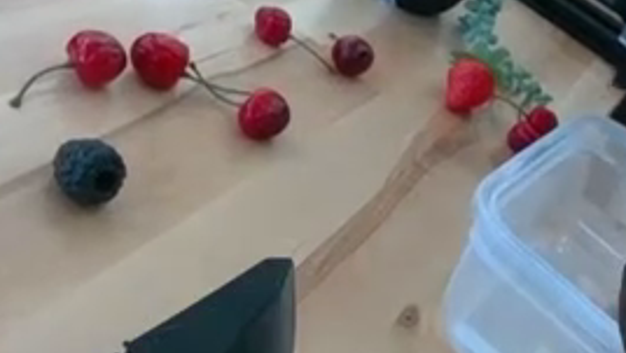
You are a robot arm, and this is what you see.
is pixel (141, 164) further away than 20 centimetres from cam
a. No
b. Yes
b.
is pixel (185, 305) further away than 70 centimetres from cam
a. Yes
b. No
b.
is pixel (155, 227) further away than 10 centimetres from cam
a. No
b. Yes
b.
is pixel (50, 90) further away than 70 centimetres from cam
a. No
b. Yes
a.
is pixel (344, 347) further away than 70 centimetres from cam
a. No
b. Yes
a.
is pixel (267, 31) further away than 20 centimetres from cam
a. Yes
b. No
a.
